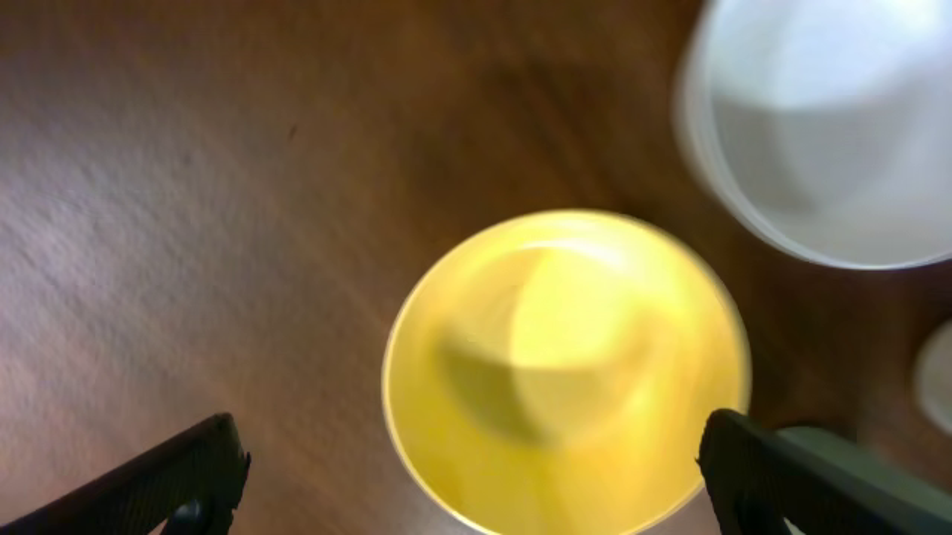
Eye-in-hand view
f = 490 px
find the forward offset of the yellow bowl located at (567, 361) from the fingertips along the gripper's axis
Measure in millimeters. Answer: Roughly 98 millimeters ahead of the tips.
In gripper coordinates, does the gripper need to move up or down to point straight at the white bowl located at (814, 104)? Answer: To aim directly at the white bowl located at (814, 104), the end effector must shift, in its own frame, up.
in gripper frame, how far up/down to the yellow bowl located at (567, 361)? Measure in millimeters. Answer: The gripper's vertical error to the yellow bowl located at (567, 361), expressed in its own frame, is 55 millimeters down.
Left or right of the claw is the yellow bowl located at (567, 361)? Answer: The answer is right.
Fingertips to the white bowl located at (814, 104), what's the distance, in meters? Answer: About 0.189 meters from the white bowl located at (814, 104).
